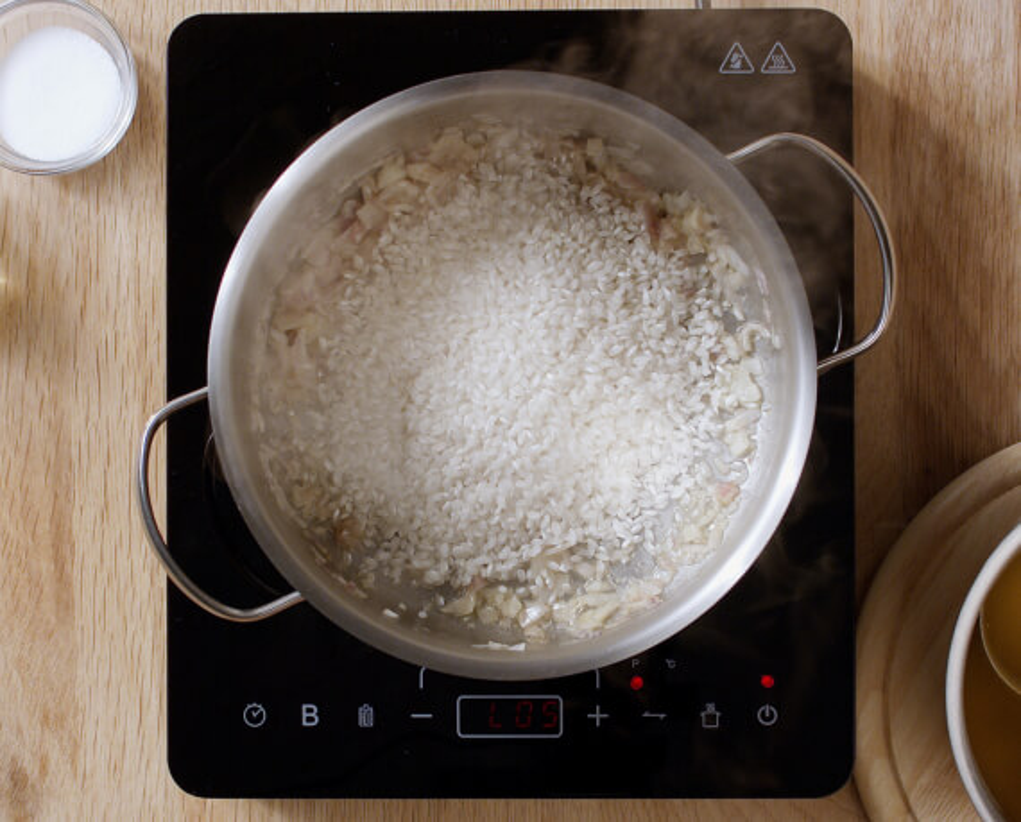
As the crow flies, the stainless steel pot located at 674,174 to the pot handle located at 873,219 is 0.085 m.
The distance from the pot rim located at 638,624 to the point at 703,203 is 0.180 m.
The direct distance between the black induction cooktop located at 430,720 and the digital number display located at 509,717 works out to 0.034 m.
